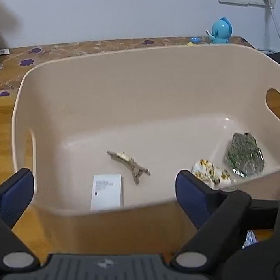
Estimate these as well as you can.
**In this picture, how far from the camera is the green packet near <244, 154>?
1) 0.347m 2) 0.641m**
1)

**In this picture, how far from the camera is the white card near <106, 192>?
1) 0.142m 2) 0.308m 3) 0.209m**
2)

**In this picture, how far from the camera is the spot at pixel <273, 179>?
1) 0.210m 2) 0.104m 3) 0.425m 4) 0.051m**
1)

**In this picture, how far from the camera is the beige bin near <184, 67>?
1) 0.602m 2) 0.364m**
2)

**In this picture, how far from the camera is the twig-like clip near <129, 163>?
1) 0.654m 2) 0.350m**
2)

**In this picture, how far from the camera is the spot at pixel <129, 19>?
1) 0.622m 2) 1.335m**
1)

